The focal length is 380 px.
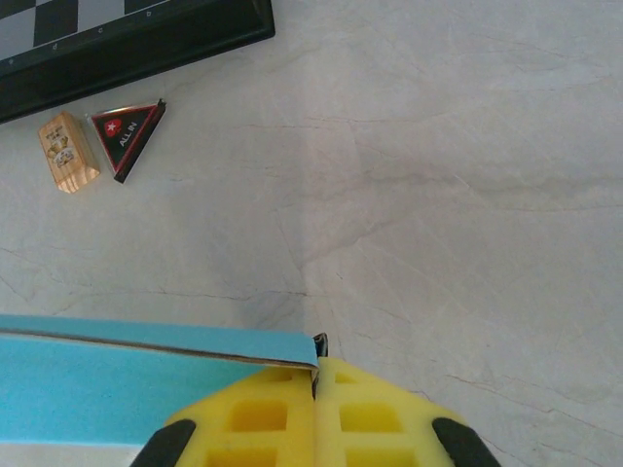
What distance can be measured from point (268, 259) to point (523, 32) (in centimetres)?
21.5

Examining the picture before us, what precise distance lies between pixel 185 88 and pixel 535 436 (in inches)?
12.35

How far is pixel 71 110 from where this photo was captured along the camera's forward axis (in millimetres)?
316

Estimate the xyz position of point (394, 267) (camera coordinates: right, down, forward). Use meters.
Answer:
(0.051, 0.019, 0.221)

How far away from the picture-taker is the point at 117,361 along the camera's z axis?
0.305 ft

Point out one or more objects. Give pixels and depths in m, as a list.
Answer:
- board [147, 44]: 0.280 m
- block [68, 152]: 0.286 m

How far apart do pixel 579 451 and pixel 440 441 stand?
0.178m

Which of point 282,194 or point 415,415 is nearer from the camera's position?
point 415,415

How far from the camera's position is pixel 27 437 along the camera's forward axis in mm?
104

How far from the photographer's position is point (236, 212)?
25.5 cm

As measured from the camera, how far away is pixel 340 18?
275 millimetres

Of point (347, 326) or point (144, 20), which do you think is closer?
point (347, 326)

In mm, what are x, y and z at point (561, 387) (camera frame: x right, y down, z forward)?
(125, 75, 187)

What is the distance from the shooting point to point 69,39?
0.278 m

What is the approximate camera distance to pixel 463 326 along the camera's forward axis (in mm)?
204

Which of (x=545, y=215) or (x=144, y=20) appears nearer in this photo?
(x=545, y=215)

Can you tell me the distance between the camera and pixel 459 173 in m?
0.226

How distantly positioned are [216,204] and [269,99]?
0.276 ft
